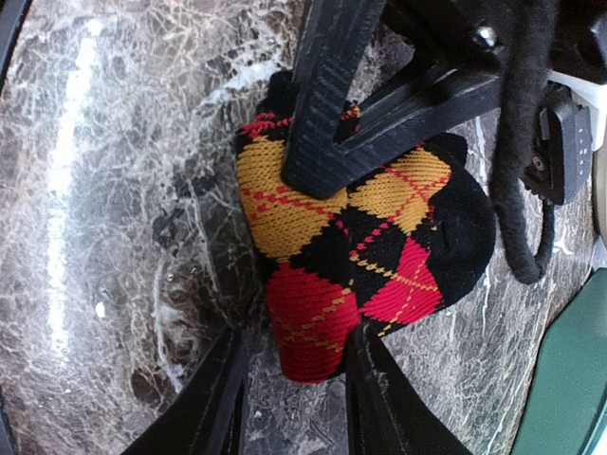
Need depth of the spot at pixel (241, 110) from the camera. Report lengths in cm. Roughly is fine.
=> 10cm
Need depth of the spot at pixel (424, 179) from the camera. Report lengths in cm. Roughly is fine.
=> 11cm
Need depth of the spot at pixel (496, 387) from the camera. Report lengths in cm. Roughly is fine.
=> 20cm
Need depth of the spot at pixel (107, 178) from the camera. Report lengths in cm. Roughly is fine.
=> 8cm
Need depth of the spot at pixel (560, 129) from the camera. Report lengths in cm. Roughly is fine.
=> 9cm
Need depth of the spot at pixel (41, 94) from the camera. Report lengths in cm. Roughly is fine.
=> 7cm
